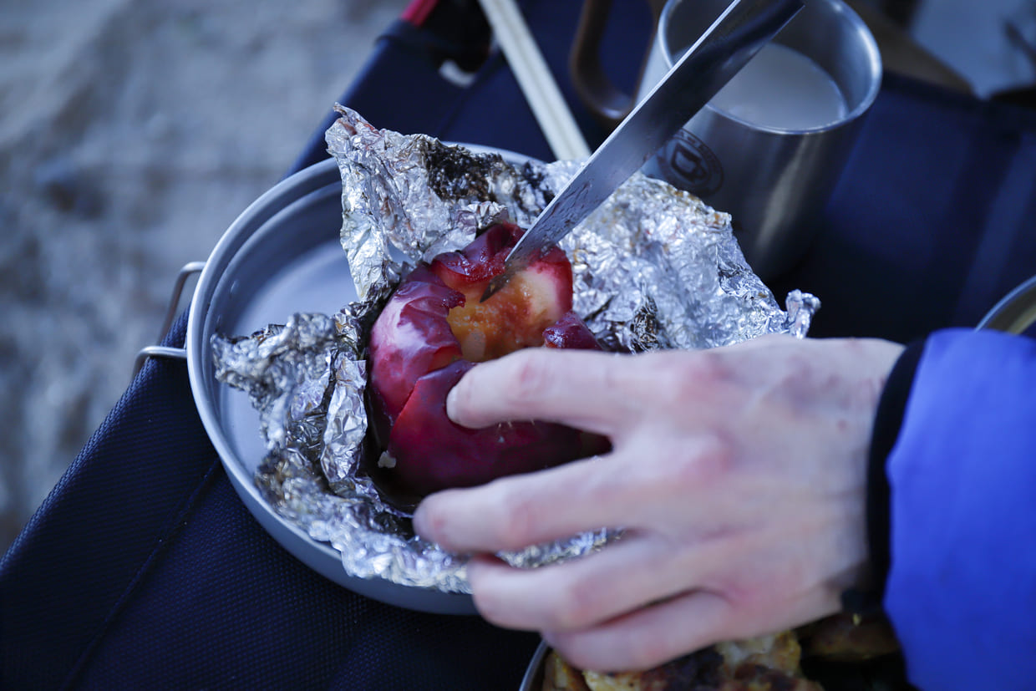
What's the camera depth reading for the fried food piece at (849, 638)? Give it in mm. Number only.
278

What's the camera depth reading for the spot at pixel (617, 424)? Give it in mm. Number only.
260

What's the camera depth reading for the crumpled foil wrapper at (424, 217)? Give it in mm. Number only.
356

